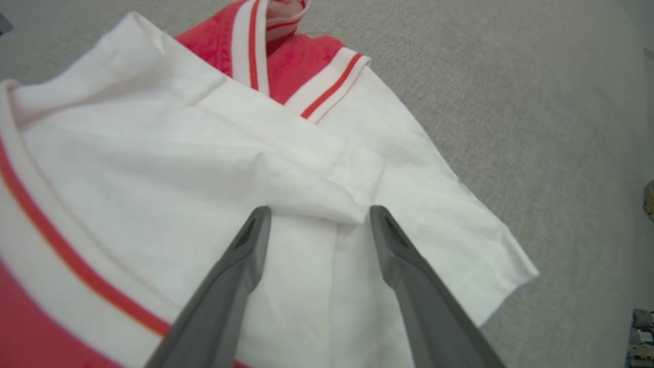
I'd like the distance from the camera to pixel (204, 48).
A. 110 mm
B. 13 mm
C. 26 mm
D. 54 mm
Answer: A
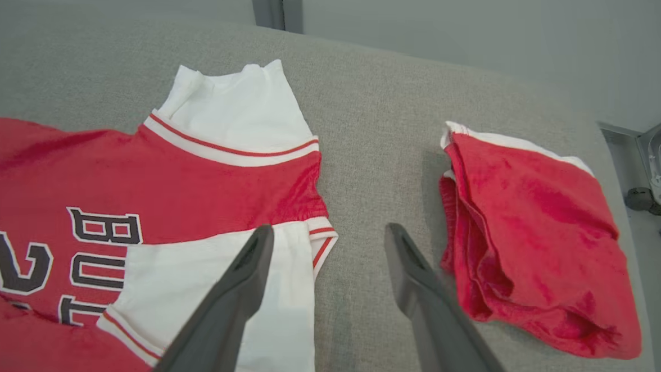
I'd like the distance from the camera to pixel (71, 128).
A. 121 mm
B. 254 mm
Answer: B
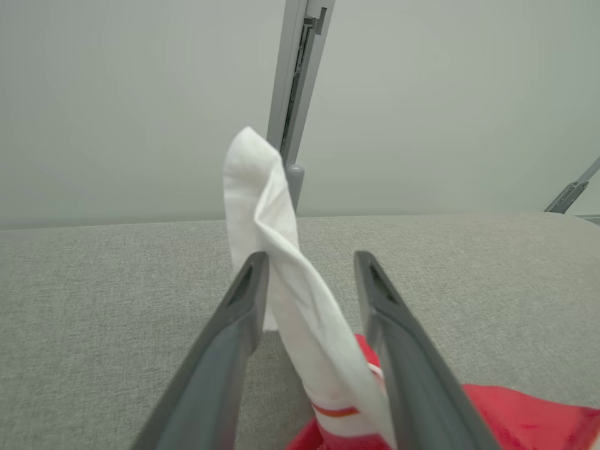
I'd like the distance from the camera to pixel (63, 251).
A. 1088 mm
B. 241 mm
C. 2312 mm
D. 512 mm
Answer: B
